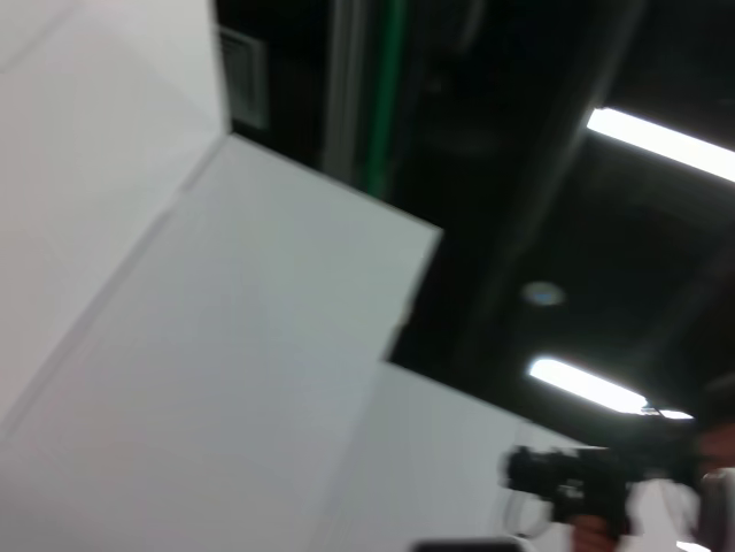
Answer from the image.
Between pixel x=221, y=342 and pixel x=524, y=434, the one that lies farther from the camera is pixel x=524, y=434.
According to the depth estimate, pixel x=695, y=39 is 2.4 meters from the camera.
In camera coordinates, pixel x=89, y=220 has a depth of 0.9 meters.
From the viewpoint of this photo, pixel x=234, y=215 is 1.1 meters away.
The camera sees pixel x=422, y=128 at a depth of 3.1 meters.
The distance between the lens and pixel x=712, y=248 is 2.9 meters.
